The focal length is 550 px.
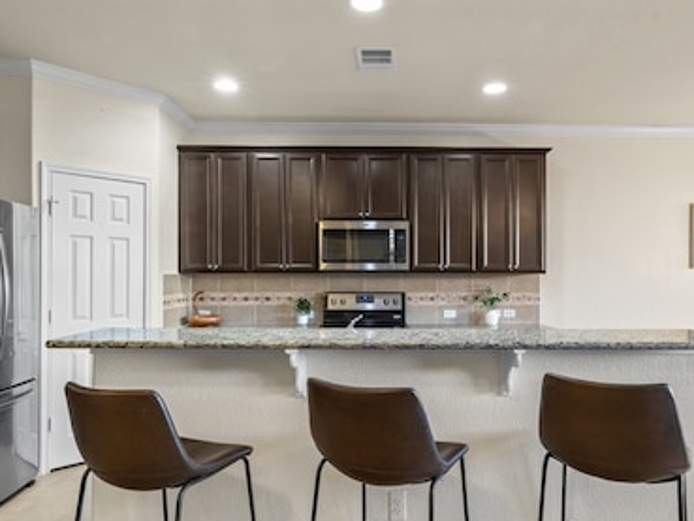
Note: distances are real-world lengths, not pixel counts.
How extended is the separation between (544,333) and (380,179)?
9.08 feet

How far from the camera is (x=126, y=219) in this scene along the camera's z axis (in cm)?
411

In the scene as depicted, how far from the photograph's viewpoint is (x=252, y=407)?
2.18 metres

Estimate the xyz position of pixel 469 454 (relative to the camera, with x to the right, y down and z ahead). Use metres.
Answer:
(0.48, 0.76, 2.11)

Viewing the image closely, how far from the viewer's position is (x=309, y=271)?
471 cm

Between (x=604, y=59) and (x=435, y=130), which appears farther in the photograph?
(x=435, y=130)

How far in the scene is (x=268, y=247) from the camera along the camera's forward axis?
4691 mm

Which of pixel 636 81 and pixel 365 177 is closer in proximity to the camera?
pixel 636 81

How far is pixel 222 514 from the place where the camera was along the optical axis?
2.17m

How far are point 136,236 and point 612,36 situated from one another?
3378mm

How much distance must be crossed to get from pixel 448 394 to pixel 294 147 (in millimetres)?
3076

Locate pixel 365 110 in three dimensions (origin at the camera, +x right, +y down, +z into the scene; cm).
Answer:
(17, -121, 451)

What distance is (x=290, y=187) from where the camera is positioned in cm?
469

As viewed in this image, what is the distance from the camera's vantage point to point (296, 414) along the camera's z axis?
2169 millimetres

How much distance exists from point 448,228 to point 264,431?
9.45 ft

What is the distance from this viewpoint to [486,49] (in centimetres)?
326

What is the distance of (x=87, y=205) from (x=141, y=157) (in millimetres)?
561

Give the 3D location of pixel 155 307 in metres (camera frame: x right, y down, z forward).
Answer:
(-1.42, 0.36, 4.25)

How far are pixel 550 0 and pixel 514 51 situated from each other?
62 centimetres

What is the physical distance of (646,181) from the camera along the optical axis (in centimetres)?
483
